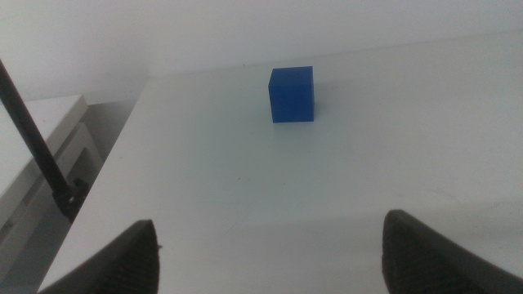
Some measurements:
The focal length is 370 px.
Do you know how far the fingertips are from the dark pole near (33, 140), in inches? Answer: 15.3in
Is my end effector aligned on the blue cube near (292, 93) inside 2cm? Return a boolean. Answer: False
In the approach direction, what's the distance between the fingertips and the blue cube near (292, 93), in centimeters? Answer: 30.2cm
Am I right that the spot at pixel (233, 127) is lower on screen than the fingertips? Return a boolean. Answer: False
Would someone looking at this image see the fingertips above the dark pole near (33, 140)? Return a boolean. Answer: False
